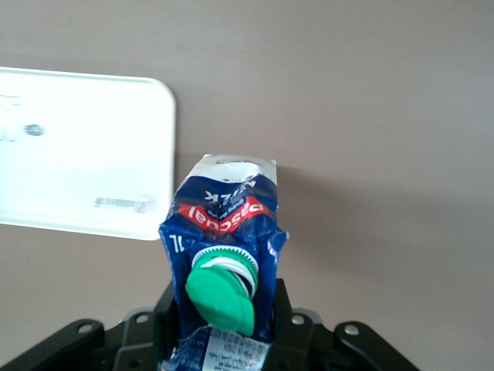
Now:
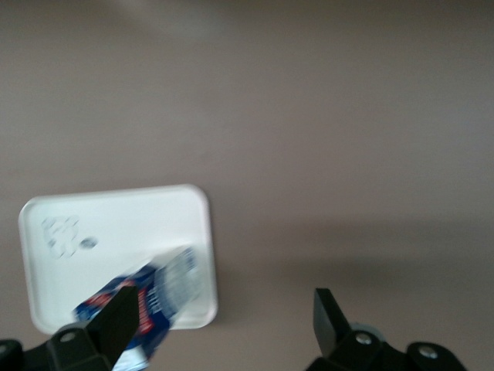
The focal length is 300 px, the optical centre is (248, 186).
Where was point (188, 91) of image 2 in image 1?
out of view
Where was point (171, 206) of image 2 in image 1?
[132, 102]
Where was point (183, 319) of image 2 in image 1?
[133, 229]
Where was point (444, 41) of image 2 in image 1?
out of view
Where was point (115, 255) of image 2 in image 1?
[64, 148]
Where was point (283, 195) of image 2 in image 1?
[262, 110]
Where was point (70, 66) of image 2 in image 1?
out of view
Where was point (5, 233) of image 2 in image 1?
out of view
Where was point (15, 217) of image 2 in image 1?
out of view
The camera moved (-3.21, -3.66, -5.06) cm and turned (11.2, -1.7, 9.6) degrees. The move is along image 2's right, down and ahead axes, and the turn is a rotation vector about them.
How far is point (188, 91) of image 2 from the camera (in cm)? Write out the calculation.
Same point in image 1: out of view, so can't triangulate
Depth ≈ 44.6 cm
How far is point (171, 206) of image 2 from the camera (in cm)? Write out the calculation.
Same point in image 1: (132, 102)
Lens distortion: small
Without the rotation = (132, 102) rotated by (-11.2, 1.7, -9.6) degrees = (138, 182)
Disparity in x = 138 − 171 = -33 px
Pixels from centre = 138 − 248 = -110 px
Depth = (focal length × move right − pixels from centre × move ahead) / disparity = (300 × (-3.21) − (-110) × (-5.06)) / (-33) = (-963 − 556.6) / (-33) = -1519.6 / (-33) = 46.0 cm
